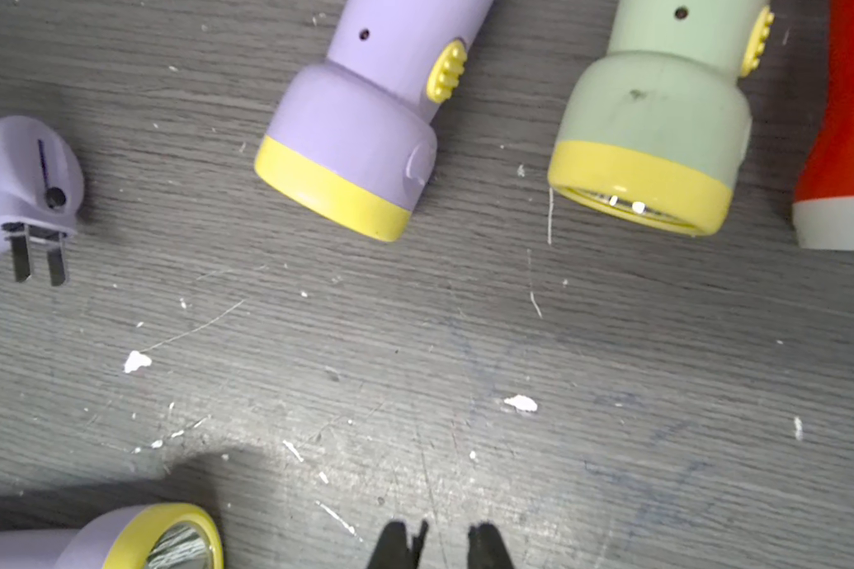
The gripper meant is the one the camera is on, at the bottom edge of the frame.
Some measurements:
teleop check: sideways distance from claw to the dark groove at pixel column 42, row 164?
0.132 metres to the left
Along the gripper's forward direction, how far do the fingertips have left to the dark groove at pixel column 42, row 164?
around 0.104 metres
